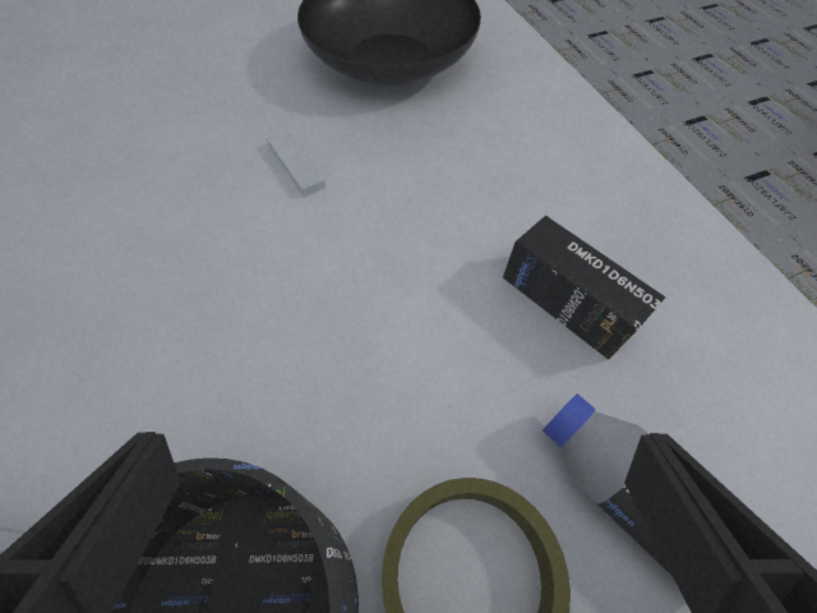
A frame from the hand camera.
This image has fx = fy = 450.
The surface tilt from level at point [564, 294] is 90°.
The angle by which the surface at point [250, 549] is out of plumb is 90°.
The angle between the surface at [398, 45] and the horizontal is 0°.
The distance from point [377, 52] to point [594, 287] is 35.5 centimetres.
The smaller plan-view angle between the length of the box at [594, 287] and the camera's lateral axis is 46°.
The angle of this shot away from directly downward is 30°.
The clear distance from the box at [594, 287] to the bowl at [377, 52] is 18.8 centimetres.
